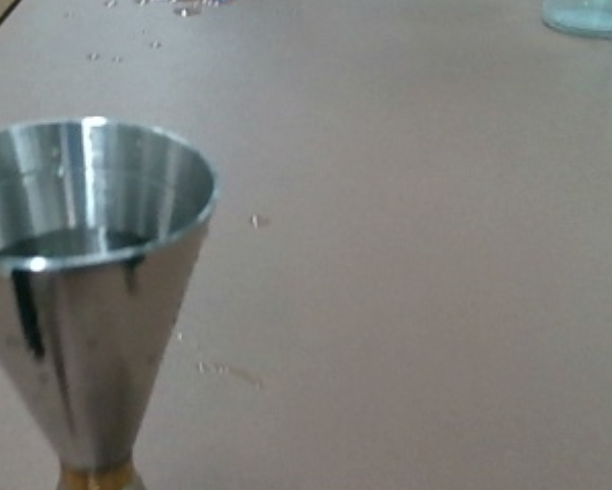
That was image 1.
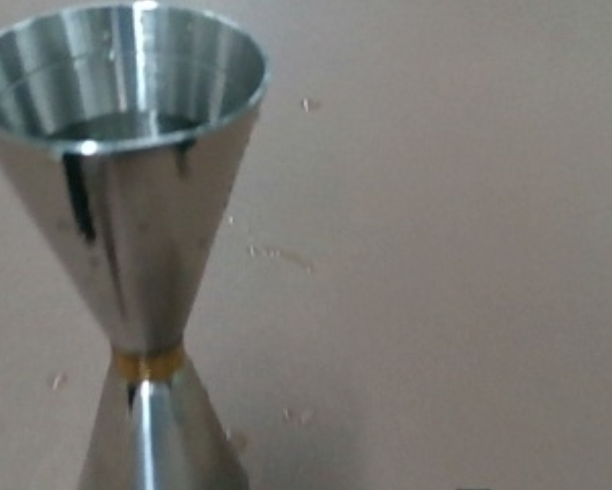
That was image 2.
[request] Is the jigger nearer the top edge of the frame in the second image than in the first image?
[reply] Yes.
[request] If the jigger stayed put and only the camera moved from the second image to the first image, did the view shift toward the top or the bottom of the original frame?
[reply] The top.
